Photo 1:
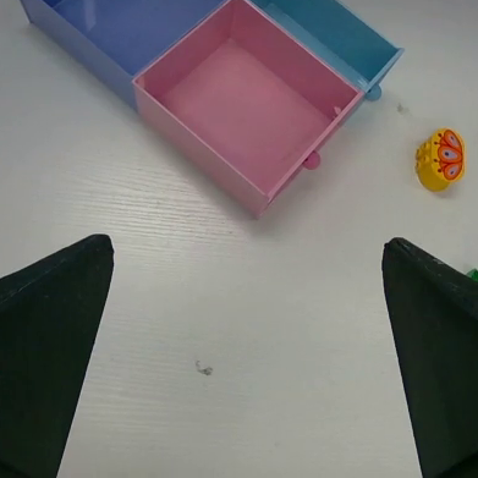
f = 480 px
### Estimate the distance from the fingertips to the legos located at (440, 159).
That's about 40.6 centimeters.

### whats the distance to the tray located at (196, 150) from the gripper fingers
The fingertips are 31.5 centimeters from the tray located at (196, 150).

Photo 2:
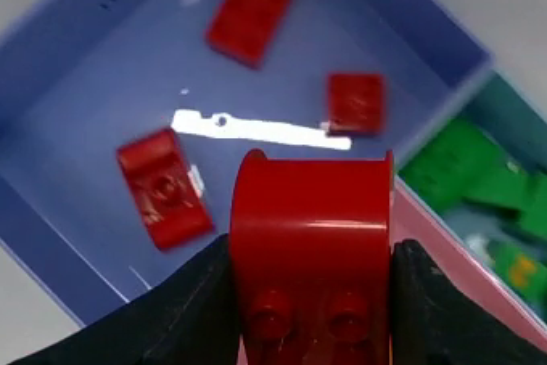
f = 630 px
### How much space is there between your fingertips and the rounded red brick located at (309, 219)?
About 2.8 centimeters straight-line.

